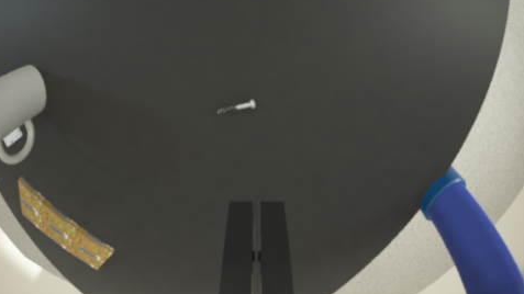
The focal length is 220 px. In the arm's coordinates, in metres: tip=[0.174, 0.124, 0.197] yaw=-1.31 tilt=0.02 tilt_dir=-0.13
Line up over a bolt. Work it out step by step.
Bolt: pixel (237, 108)
Going straight down, the gripper lands at: (255, 115)
Error right in the image ≈ -0.015 m
Error up in the image ≈ 0.009 m
Image right, in the arm's axes = (cos(yaw), sin(yaw)) = (cos(-1.31), sin(-1.31)) = (0.258, -0.966)
Image up, in the arm's axes = (-sin(yaw), cos(yaw)) = (0.966, 0.258)
Move = error right × image right + error up × image up = -0.015 × (0.258, -0.966) + 0.009 × (0.966, 0.258) = (0.005, 0.017) m
New position = tip + move = (0.174, 0.124) + (0.005, 0.017) = (0.179, 0.141) m
Distance to move = √(0.005² + 0.017²) = 0.018 m
Lined up before the move (within 0.02 m)? 0.018 < 0.02, so yes
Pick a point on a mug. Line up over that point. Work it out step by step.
Mug: pixel (21, 110)
Going straight down, the gripper lands at: (255, 115)
Error right in the image ≈ -0.245 m
Error up in the image ≈ 0.048 m
Image right, in the arm's axes = (cos(yaw), sin(yaw)) = (cos(-1.31), sin(-1.31)) = (0.258, -0.966)
Image up, in the arm's axes = (-sin(yaw), cos(yaw)) = (0.966, 0.258)
Move = error right × image right + error up × image up = -0.245 × (0.258, -0.966) + 0.048 × (0.966, 0.258) = (-0.017, 0.249) m
New position = tip + move = (0.174, 0.124) + (-0.017, 0.249) = (0.157, 0.373) m
Distance to move = √((-0.017)² + 0.249²) = 0.250 m
Lined up before the move (within 0.02 m)? 0.250 ≥ 0.02, so no
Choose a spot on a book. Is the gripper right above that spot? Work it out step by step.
Book: pixel (62, 227)
Going straight down, the gripper lands at: (255, 115)
Error right in the image ≈ -0.381 m
Error up in the image ≈ -0.197 m
Image right, in the arm's axes = (cos(yaw), sin(yaw)) = (cos(-1.31), sin(-1.31)) = (0.258, -0.966)
Image up, in the arm's axes = (-sin(yaw), cos(yaw)) = (0.966, 0.258)
Move = error right × image right + error up × image up = -0.381 × (0.258, -0.966) + (-0.197) × (0.966, 0.258) = (-0.289, 0.317) m
New position = tip + move = (0.174, 0.124) + (-0.289, 0.317) = (-0.115, 0.441) m
Distance to move = √((-0.289)² + 0.317²) = 0.429 m
Lined up (within 0.02 m)? 0.429 ≥ 0.02, so no
